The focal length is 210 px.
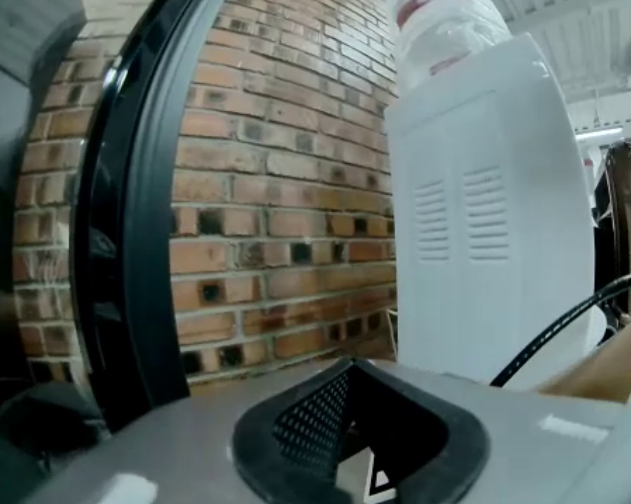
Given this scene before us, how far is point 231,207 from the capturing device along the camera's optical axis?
14.43 inches

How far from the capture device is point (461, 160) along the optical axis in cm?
22.8

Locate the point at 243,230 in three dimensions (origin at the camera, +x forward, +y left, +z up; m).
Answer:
(0.376, 0.128, 0.037)

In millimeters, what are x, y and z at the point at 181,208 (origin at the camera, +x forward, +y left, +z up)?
(330, 223, 72)

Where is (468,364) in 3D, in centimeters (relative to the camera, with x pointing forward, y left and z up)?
(22.1, -20.2, -15.4)

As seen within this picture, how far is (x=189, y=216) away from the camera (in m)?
0.34

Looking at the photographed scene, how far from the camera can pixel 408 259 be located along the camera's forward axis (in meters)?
0.32

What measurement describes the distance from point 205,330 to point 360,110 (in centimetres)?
62.5

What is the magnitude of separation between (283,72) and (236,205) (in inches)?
13.19

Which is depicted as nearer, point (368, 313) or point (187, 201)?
point (187, 201)

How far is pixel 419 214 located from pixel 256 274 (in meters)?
0.30

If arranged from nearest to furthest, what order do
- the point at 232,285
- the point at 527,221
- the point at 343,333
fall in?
the point at 527,221
the point at 232,285
the point at 343,333

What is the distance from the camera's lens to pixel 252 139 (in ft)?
1.25

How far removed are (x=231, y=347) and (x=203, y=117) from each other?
0.42 meters

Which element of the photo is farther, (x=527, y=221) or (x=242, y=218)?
(x=242, y=218)

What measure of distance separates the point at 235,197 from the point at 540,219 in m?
0.44

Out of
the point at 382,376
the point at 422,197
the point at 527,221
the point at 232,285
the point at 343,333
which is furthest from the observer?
the point at 343,333

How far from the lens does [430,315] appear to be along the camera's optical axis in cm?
28.0

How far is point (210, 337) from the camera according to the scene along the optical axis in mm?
342

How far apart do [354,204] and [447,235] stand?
0.872 feet

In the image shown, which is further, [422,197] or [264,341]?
[264,341]

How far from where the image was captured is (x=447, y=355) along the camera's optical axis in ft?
0.82

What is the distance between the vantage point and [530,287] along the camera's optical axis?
16.0 cm
